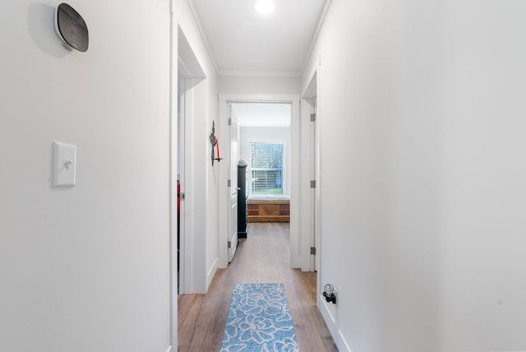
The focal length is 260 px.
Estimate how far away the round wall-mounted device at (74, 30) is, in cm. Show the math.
Opposite edges: (57, 5), (86, 52)
Real span ≈ 14.8 cm
Span in pixels = sqrt((86 - 57)^2 + (52 - 5)^2) = 55 px
Depth = focal length * real span / span in pixels = 260 * 14.8 / 55 = 70.0 cm
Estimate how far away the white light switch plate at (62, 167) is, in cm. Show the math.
Opposite edges: (64, 143), (63, 187)
Real span ≈ 11.8 cm
Span in pixels = sqrt((64 - 63)^2 + (187 - 143)^2) = 44 px
Depth = focal length * real span / span in pixels = 260 * 11.8 / 44 = 69.7 cm
